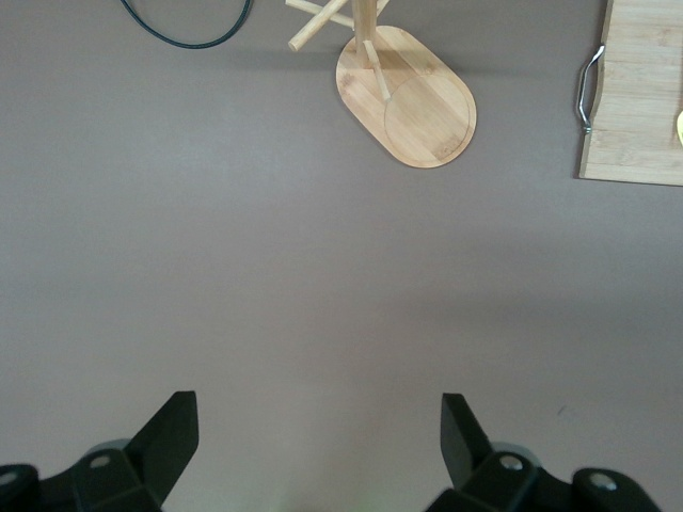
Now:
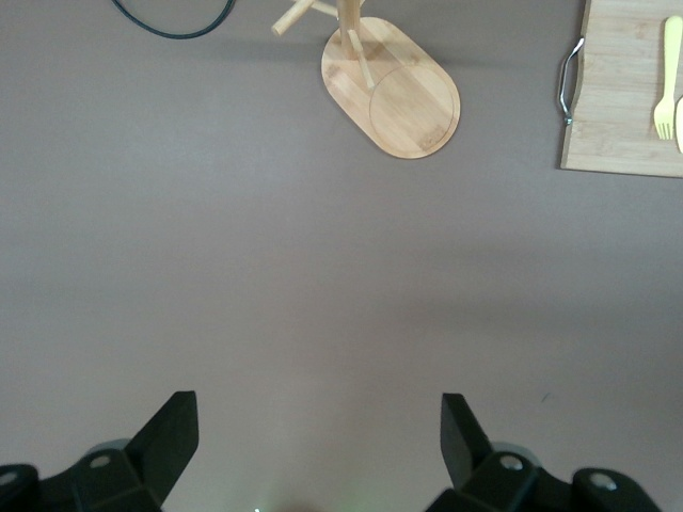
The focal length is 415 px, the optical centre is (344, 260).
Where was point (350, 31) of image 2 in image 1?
[366, 41]
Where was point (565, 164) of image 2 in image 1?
[583, 174]
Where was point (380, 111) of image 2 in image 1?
[395, 120]
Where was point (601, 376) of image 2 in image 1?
[619, 389]
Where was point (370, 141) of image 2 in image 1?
[385, 150]
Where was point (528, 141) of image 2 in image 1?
[546, 150]
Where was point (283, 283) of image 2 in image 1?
[296, 292]
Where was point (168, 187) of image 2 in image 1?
[182, 196]
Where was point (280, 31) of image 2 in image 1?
[297, 46]
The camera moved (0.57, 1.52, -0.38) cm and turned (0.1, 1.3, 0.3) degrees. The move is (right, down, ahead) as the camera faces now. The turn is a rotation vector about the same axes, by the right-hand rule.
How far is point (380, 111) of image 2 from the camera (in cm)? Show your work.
Same point in image 1: (395, 120)
Lens distortion: small
Corrected for the turn = (395, 120) rotated by (-0.1, -1.3, -0.3) degrees = (385, 121)
Shift in y = 121 - 111 = 10 px
Pixels from centre = 121 - 260 = -139 px
Depth = (focal length * move down - pixels from centre * move ahead) / shift = (415 * 1.52 - (-139) * (-0.38)) / 10 = (630.8 - 52.82) / 10 = 577.98 / 10 = 57.8 cm
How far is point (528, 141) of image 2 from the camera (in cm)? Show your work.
Same point in image 1: (546, 150)
Lens distortion: small
Corrected for the turn = (546, 150) rotated by (-0.1, -1.3, -0.3) degrees = (534, 151)
Shift in y = 151 - 141 = 10 px
Pixels from centre = 151 - 260 = -109 px
Depth = (focal length * move down - pixels from centre * move ahead) / shift = (415 * 1.52 - (-109) * (-0.38)) / 10 = (630.8 - 41.42) / 10 = 589.38 / 10 = 58.9 cm
